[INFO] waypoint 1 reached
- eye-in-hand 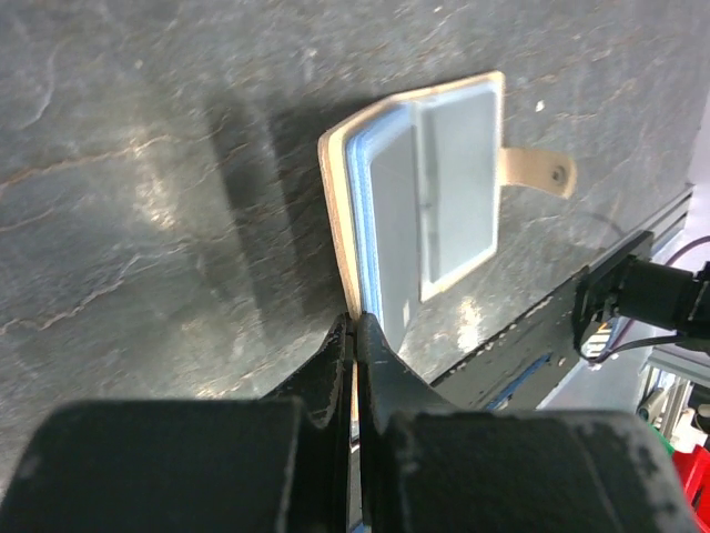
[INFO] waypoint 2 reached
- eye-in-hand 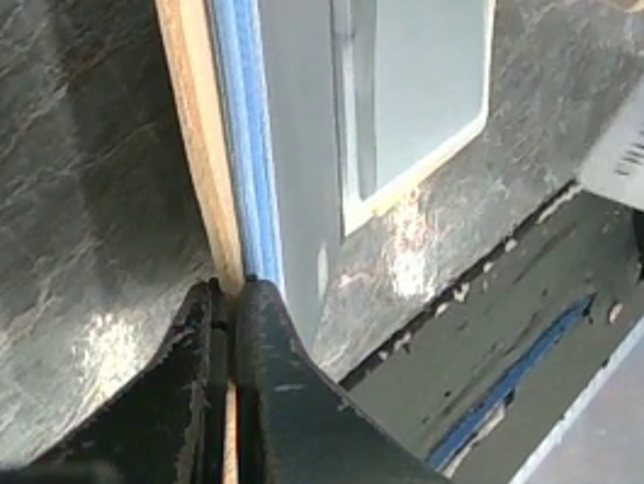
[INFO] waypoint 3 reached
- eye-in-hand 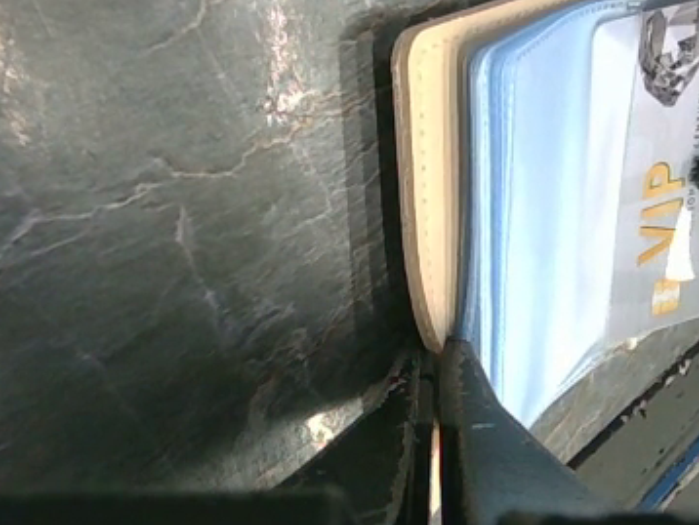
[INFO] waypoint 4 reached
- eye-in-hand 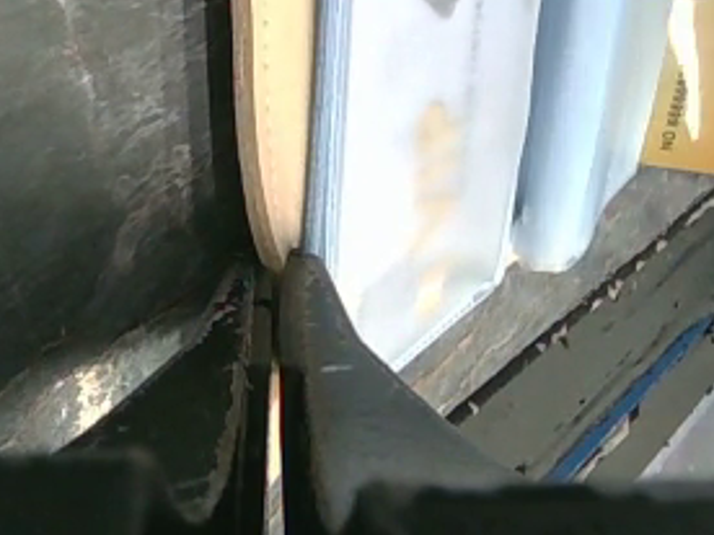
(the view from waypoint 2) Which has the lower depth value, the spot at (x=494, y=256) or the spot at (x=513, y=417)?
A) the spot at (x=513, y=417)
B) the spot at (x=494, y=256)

B)

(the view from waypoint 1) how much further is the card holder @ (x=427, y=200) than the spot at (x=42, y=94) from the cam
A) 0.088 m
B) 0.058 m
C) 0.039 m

A)

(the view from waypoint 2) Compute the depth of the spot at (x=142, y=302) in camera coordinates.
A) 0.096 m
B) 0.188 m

B)

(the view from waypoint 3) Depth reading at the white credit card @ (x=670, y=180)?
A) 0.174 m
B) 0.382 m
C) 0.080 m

A)

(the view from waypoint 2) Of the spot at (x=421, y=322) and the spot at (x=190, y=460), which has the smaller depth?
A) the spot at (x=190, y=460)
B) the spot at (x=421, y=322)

A)

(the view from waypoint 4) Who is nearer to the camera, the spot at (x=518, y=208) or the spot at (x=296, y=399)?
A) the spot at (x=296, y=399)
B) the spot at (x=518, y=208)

A)

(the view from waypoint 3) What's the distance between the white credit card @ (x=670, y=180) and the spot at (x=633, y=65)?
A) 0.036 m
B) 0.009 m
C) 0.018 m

A)

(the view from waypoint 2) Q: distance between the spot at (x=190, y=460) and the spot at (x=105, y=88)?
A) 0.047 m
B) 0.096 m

B)

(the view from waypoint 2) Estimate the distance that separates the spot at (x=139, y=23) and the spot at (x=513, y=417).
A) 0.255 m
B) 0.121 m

A)

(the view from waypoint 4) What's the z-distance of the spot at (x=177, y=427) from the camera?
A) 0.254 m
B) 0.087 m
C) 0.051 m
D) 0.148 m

B)

